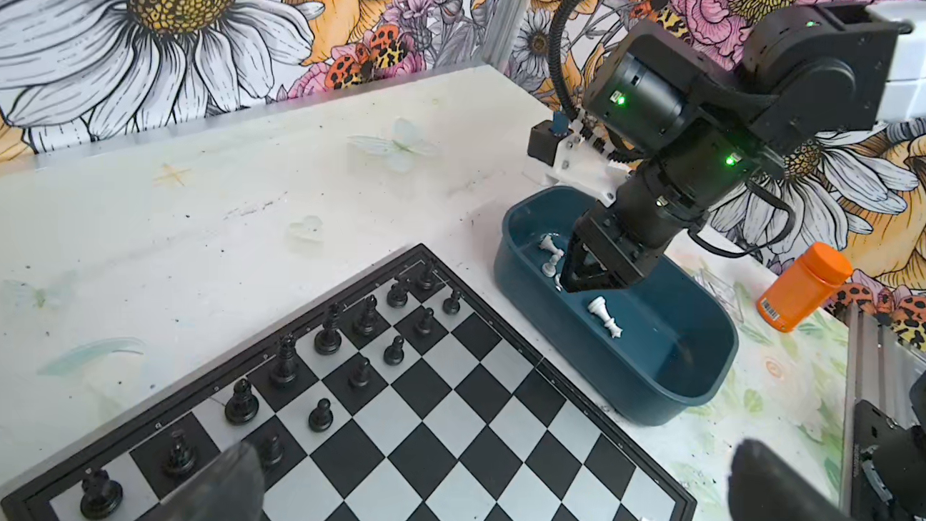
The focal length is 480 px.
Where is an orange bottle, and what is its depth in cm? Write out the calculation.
Pixel: (822, 269)
Edges: (767, 321), (839, 254)
Apparent size = √((839 - 767)² + (321 - 254)²) = 98 px
Actual size ≈ 11.8 cm
Depth = focal length · actual size / apparent size = 480 · 11.8 / 98 = 57.8 cm
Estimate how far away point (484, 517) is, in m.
0.33
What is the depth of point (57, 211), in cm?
40.5
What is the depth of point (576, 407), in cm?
41.5
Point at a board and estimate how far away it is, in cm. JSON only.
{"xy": [446, 513], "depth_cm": 31.9}
